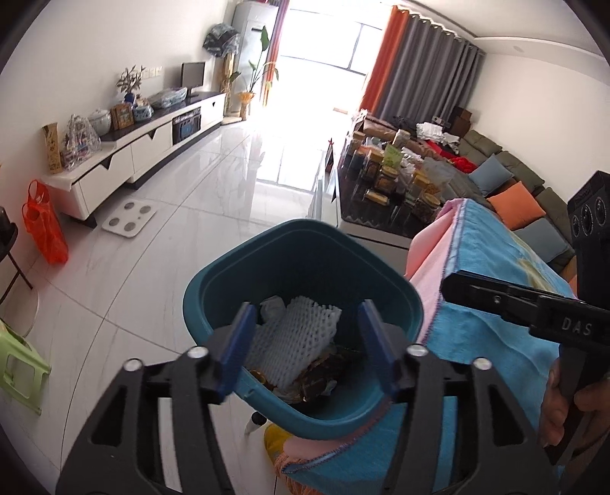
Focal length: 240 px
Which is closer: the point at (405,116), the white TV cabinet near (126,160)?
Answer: Closer: the white TV cabinet near (126,160)
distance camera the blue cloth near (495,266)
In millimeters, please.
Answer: 230 mm.
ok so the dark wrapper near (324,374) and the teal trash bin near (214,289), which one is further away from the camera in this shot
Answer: Probably the dark wrapper.
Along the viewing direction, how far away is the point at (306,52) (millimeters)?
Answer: 2676 mm from the camera.
